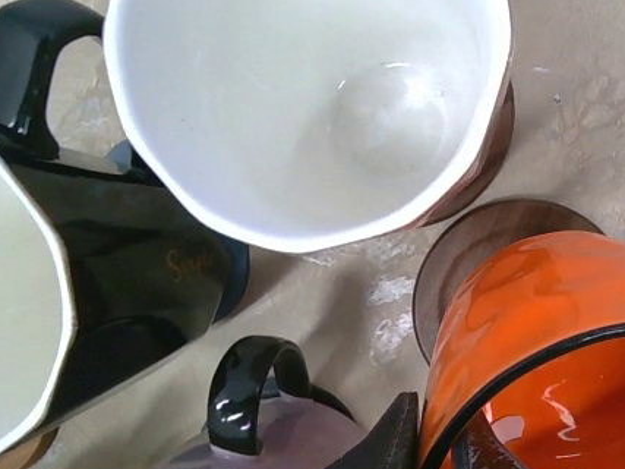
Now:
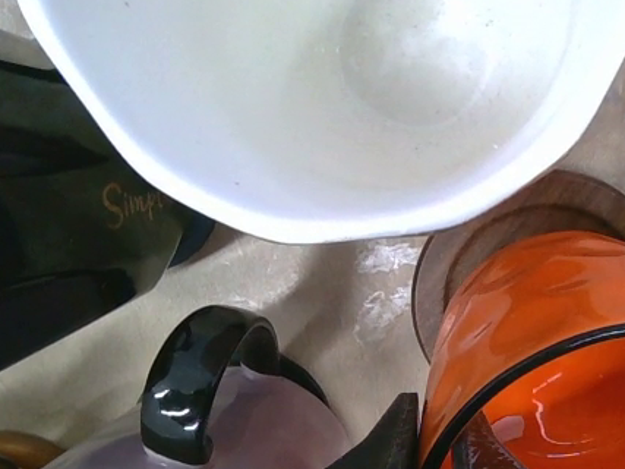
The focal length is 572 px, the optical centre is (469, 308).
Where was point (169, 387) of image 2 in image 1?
[226, 398]
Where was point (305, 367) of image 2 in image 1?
[332, 392]
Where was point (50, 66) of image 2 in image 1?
[120, 170]
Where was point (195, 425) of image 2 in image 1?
[248, 425]
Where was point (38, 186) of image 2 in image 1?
[126, 254]
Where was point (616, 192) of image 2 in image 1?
[568, 210]
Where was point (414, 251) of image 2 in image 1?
[411, 282]
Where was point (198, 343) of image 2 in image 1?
[244, 360]
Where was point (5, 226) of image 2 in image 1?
[108, 281]
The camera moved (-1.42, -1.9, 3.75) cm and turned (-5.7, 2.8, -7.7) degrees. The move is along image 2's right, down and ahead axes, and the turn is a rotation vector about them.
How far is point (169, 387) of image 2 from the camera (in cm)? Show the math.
Same point in image 1: (226, 398)
Lens distortion: small
Without the rotation = (226, 398) rotated by (5.7, -2.8, 7.7) degrees = (188, 306)
Parallax in y = 306 − 387 = -81 px
Pixels from centre = 306 − 308 = -2 px
Depth = (focal length × move down − pixels from centre × move ahead) ÷ parallax = (572 × (-1.9) − (-2) × 3.75) ÷ (-81) = (-1086.8 − (-7.5)) ÷ (-81) = -1079.3 ÷ (-81) = 13.3 cm
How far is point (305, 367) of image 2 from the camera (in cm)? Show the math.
Same point in image 1: (332, 392)
Lens distortion: small
Without the rotation = (332, 392) rotated by (5.7, -2.8, 7.7) degrees = (297, 314)
Parallax in y = 314 − 367 = -53 px
Pixels from centre = 314 − 308 = 6 px
Depth = (focal length × move down − pixels from centre × move ahead) ÷ parallax = (572 × (-1.9) − 6 × 3.75) ÷ (-53) = (-1086.8 − 22.5) ÷ (-53) = -1109.3 ÷ (-53) = 20.9 cm
